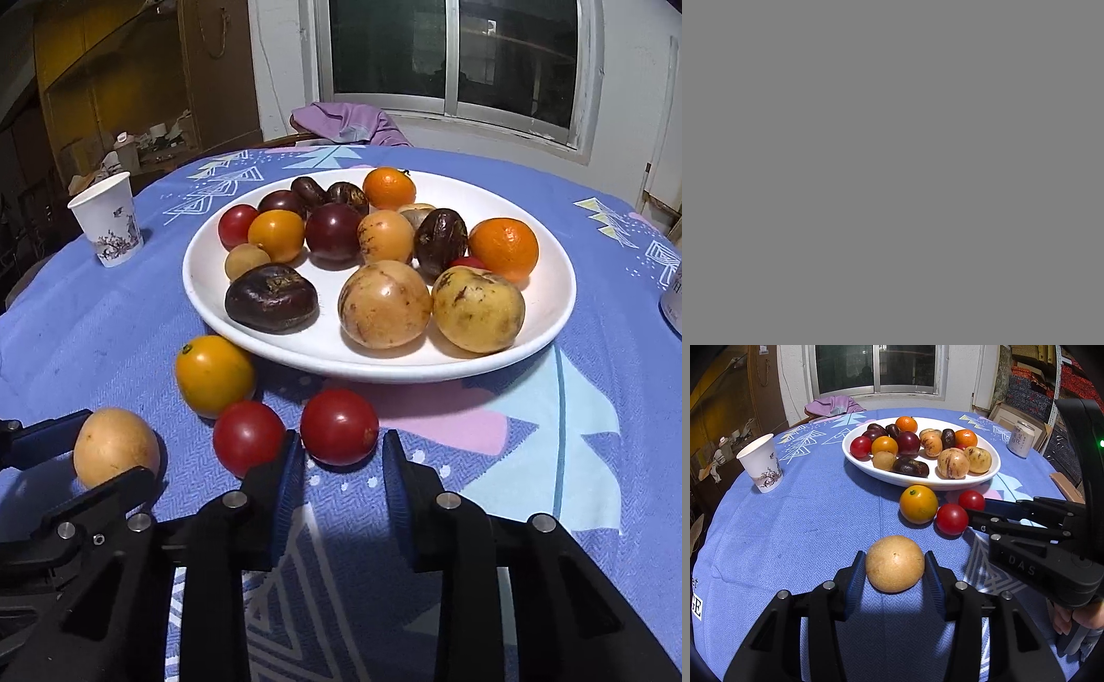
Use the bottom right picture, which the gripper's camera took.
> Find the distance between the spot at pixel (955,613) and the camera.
62mm
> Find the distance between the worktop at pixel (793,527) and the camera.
158mm
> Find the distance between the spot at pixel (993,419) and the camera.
1079mm
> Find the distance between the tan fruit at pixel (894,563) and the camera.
104mm
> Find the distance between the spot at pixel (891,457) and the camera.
190mm
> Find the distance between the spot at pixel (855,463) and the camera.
173mm
